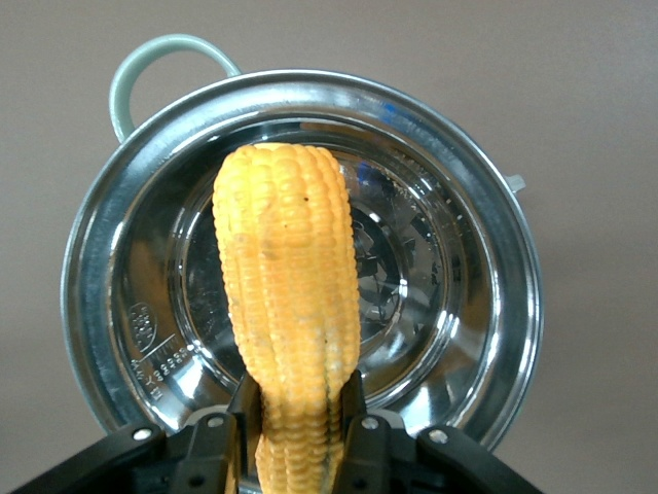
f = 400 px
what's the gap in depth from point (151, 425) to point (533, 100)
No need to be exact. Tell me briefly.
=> The distance from the camera to point (533, 100) exceeds that to point (151, 425) by 19 cm.
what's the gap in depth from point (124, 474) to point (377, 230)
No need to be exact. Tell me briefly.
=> The distance from the camera to point (377, 230) exceeds that to point (124, 474) by 18 cm.
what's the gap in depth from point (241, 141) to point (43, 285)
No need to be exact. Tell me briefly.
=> The distance from the camera to point (43, 285) exceeds that to point (241, 141) by 14 cm.
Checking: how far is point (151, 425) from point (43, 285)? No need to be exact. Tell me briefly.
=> The Euclidean distance from point (151, 425) to point (43, 285) measures 31 cm.
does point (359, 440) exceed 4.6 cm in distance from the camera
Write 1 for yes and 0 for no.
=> 1
